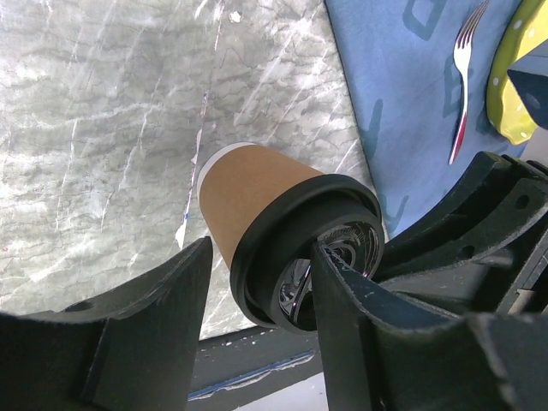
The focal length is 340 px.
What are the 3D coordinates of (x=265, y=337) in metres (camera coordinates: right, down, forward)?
(-0.007, 0.135, 0.348)

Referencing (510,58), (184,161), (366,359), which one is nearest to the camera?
(366,359)

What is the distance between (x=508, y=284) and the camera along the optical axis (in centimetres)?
16.0

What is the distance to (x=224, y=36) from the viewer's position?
0.603 ft

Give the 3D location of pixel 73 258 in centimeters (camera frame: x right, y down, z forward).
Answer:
(-12.1, 3.1, 20.1)

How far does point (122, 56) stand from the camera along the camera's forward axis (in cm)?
16.3

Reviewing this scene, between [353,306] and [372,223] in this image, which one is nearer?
[353,306]

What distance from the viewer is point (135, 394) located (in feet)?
0.242

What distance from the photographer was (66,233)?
19.2 centimetres

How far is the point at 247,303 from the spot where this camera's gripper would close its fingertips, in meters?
0.026

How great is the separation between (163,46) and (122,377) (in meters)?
0.159

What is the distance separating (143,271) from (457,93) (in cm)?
31.0

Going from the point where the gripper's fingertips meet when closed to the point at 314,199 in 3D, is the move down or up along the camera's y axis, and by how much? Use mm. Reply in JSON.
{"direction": "up", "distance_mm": 21}

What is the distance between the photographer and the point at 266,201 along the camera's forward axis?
5.89 inches

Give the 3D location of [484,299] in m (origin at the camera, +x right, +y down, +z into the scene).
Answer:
(0.110, 0.048, 0.173)

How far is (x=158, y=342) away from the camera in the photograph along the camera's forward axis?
0.278 feet

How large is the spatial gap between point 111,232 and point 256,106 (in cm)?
12.0

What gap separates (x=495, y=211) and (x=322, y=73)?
0.137m

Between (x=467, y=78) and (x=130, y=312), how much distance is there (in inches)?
13.64

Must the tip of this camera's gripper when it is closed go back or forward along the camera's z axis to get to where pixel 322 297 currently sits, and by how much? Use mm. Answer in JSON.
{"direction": "back", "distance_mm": 35}

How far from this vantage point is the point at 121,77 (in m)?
0.168

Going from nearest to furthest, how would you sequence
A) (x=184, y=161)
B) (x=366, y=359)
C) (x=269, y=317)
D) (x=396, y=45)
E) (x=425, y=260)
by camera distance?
(x=366, y=359) → (x=269, y=317) → (x=425, y=260) → (x=184, y=161) → (x=396, y=45)

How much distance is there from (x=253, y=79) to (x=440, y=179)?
257mm

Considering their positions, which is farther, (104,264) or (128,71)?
(104,264)

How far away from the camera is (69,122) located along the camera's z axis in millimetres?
165

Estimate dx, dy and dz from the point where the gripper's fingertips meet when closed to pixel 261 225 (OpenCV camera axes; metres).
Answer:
(0.001, -0.010, -0.009)

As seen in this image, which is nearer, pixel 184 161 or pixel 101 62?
pixel 101 62
